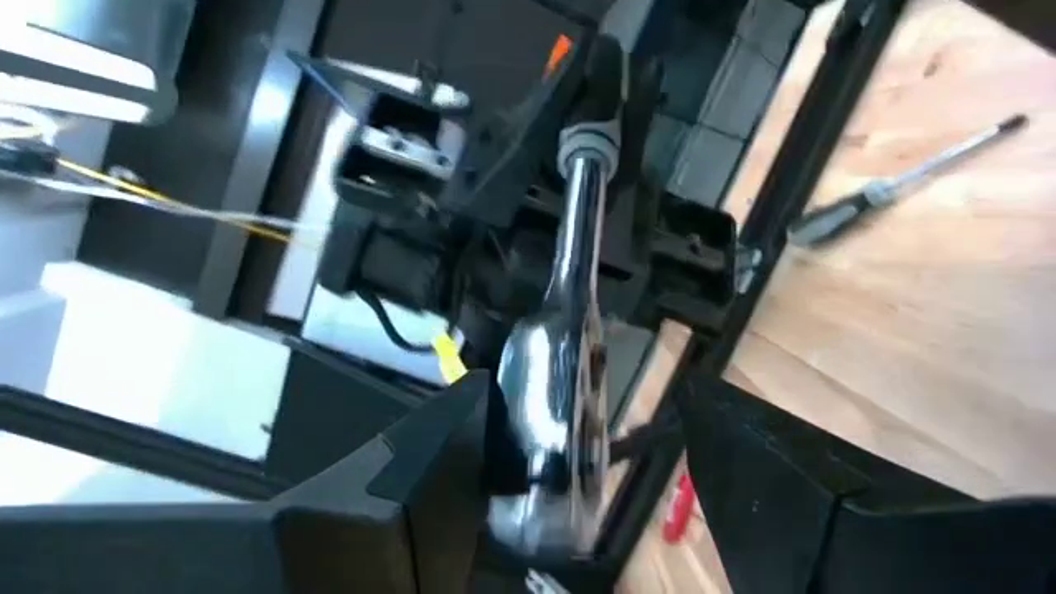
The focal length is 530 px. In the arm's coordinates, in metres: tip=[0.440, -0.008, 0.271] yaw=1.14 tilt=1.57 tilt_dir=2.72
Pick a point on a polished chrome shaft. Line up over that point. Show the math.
Polished chrome shaft: at (568, 282)
Spot straight below the gripper: (589, 388)
Error right in the picture ≈ 0.012 m, ignoring height (the point only appears left of the landing spot because of the viewpoint)
Error up in the picture ≈ 0.024 m
Picture right, in the arm's axes = (cos(yaw), sin(yaw)) = (cos(1.14), sin(1.14)) = (0.418, 0.909)
Picture up, in the arm's axes = (-sin(yaw), cos(yaw)) = (-0.909, 0.418)
Move = error right * picture right + error up * picture up = 0.012 * (0.418, 0.909) + 0.024 * (-0.909, 0.418) = (-0.017, 0.021) m
New position = tip + move = (0.440, -0.008) + (-0.017, 0.021) = (0.423, 0.013) m
Length of the move = sqrt((-0.017)^2 + 0.021^2) = 0.027 m
Lined up before moving (within 0.02 m)? 0.027 >= 0.02, so no
